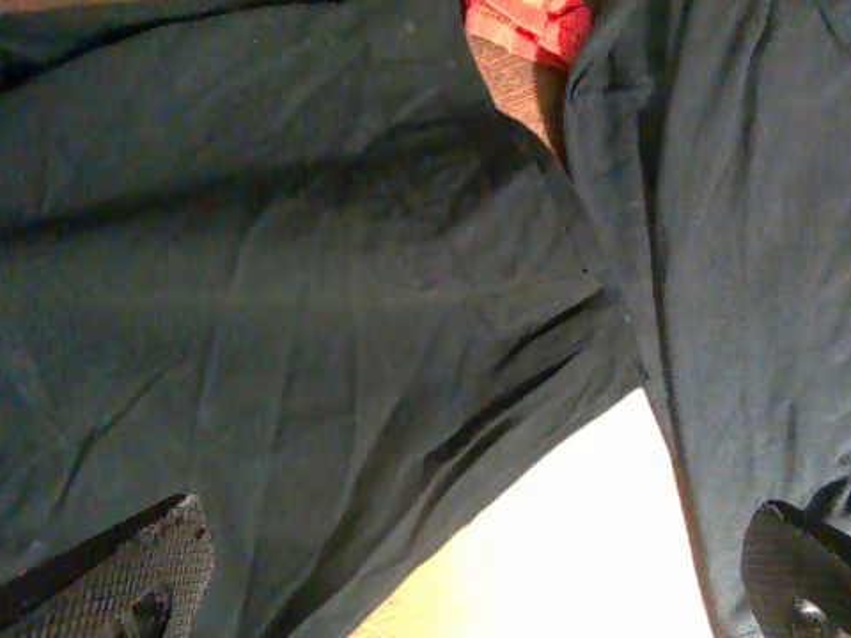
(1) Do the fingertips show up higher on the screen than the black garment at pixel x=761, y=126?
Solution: no
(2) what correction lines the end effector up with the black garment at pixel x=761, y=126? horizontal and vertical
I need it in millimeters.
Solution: right by 147 millimetres, up by 38 millimetres
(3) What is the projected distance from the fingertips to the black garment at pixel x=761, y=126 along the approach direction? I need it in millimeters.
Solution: 241 millimetres
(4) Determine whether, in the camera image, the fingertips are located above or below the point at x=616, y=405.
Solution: below
